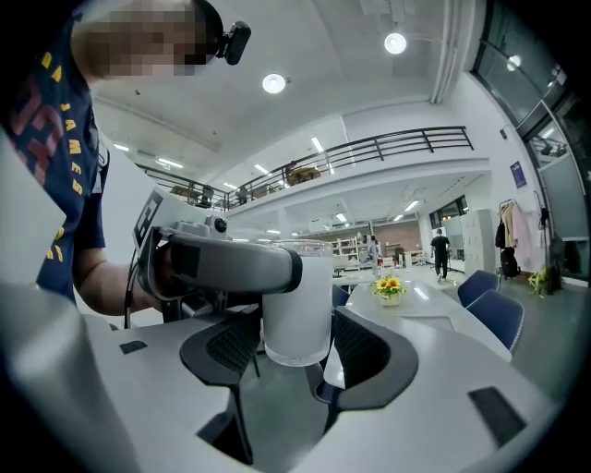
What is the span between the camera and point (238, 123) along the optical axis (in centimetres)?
364.2

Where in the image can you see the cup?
(297,320)

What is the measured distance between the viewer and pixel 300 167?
3703 millimetres

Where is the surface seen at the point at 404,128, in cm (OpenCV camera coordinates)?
(273.0, -274.2, 243.2)

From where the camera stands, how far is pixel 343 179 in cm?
283.8

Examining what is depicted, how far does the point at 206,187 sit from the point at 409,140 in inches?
238.47

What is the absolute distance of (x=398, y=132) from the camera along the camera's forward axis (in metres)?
2.402

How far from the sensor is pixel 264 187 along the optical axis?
4.165m

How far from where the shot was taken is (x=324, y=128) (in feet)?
13.911

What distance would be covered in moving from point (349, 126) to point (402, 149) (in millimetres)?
1600

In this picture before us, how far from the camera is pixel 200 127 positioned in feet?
11.349

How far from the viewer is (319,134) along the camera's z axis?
4.519 meters

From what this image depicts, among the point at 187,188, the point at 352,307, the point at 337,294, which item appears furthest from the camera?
the point at 187,188

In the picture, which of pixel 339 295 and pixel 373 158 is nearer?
pixel 339 295

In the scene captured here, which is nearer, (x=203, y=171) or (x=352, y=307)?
(x=352, y=307)

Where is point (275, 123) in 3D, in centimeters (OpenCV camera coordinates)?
(-64.5, -356.3, 360.4)

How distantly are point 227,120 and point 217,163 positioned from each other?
1.972 metres

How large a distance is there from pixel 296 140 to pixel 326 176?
10.352ft
